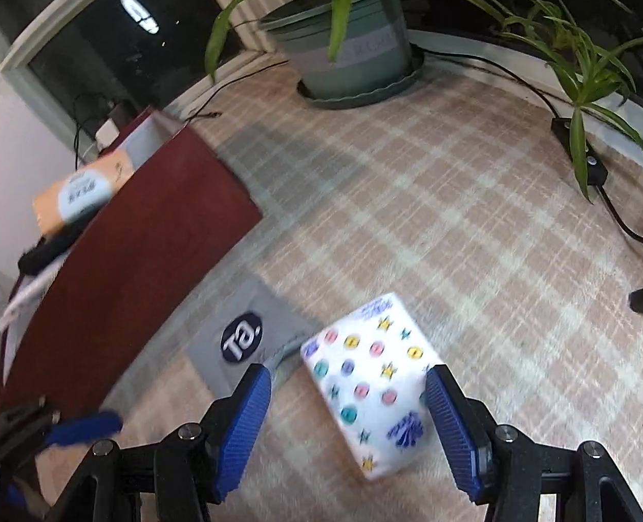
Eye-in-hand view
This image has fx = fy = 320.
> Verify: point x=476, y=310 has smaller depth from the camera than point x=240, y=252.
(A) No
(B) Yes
B
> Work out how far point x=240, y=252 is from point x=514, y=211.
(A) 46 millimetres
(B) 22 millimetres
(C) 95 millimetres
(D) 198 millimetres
D
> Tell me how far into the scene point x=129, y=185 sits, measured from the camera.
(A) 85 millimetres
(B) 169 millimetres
B
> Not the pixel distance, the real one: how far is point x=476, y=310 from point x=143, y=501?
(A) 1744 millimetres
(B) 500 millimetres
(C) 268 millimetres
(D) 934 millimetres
C
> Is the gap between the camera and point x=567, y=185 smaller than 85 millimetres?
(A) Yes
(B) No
B
